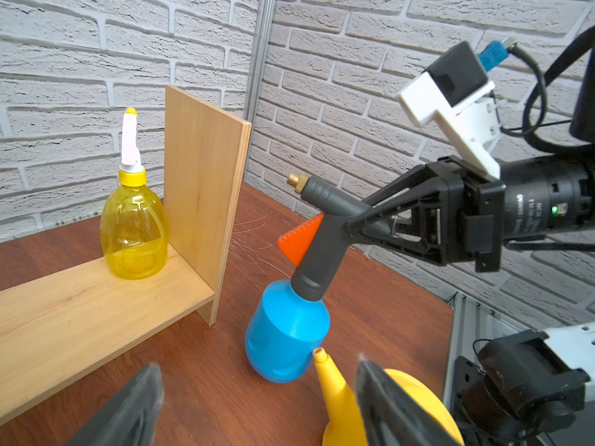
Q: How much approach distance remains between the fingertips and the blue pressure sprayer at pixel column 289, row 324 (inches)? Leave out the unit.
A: 5.9
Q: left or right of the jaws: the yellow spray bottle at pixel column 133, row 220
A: left
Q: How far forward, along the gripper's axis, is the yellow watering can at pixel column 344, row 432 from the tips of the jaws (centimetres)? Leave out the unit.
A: 8.1
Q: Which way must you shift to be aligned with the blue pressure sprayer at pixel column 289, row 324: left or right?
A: right
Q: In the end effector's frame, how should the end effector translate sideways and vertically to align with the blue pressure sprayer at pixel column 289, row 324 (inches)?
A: right by 1.3, then down by 5.3
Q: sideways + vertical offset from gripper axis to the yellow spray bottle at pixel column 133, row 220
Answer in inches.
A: left by 6.3, then down by 1.7
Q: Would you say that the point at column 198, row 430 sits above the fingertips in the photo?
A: no
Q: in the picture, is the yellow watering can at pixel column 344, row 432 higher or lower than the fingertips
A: lower
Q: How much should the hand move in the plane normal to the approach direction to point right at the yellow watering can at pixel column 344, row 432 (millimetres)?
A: right by 87, then down by 206
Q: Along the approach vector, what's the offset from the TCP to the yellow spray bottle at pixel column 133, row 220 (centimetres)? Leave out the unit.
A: 22.4
